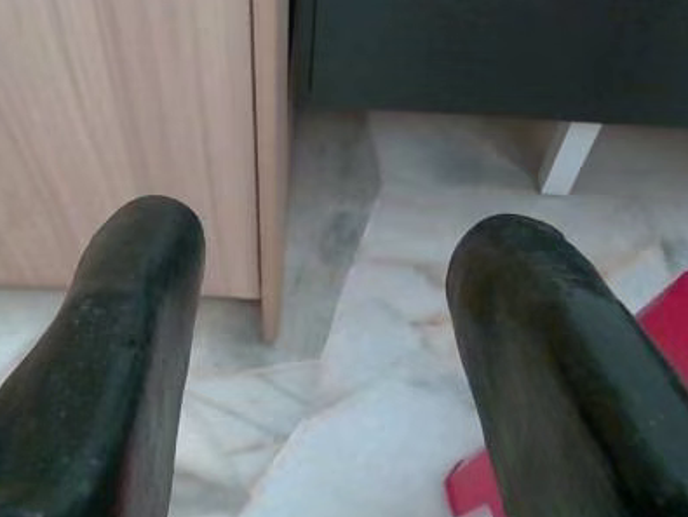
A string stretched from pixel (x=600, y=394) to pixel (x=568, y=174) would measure 966 mm.
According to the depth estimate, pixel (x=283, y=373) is 818 mm from the camera.
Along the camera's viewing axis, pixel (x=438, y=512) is 741 mm out.
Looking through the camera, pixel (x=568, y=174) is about 985 mm away.
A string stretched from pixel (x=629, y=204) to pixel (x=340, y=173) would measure 407 mm.
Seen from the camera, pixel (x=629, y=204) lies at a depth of 1030 mm.
